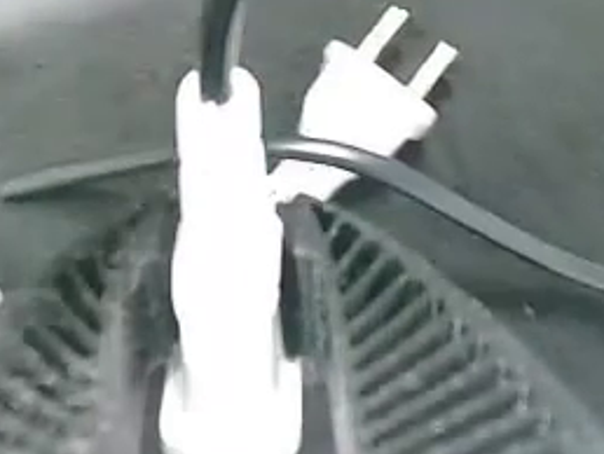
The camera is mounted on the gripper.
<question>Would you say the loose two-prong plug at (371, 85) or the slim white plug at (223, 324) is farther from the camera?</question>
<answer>The loose two-prong plug.</answer>
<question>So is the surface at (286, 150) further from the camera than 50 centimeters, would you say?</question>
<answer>No.</answer>
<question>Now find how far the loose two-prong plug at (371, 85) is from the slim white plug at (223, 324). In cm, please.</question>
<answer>About 10.0 centimeters.</answer>
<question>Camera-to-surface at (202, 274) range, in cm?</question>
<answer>About 11.6 centimeters.</answer>
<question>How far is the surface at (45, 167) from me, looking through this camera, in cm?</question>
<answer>About 21.1 centimeters.</answer>
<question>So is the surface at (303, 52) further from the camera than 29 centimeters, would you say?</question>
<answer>No.</answer>
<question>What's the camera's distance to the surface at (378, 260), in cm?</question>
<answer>About 11.7 centimeters.</answer>
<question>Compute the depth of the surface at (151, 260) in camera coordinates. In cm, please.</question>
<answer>About 11.4 centimeters.</answer>
